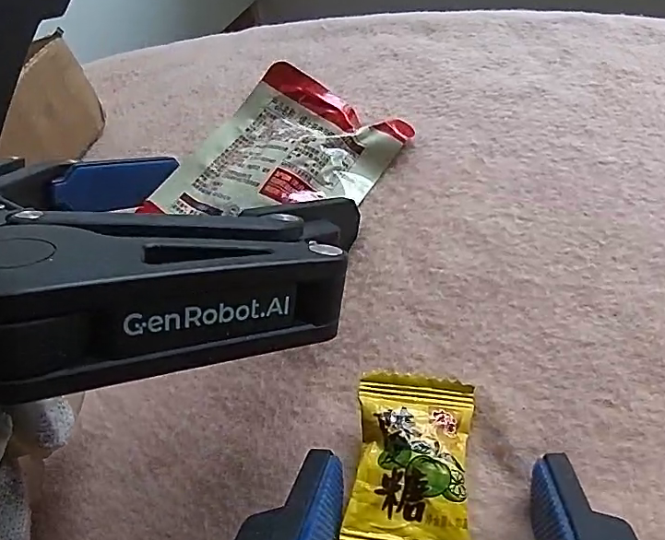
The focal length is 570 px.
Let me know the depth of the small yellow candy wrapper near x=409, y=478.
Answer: Depth: 11.2 centimeters.
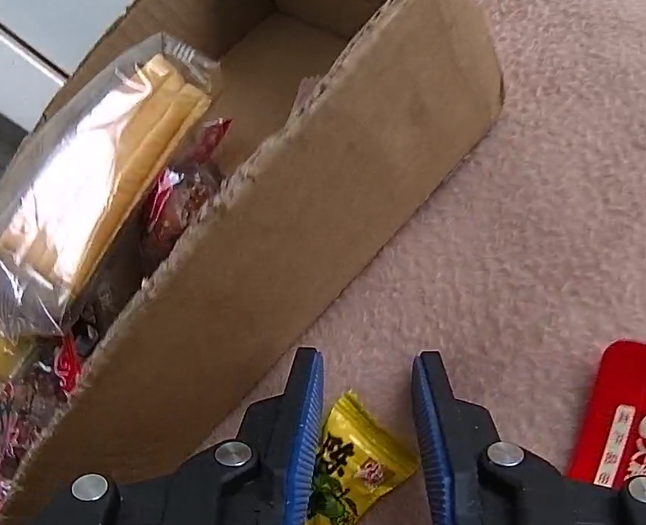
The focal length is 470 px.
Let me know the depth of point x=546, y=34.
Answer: Depth: 13.6 centimeters.
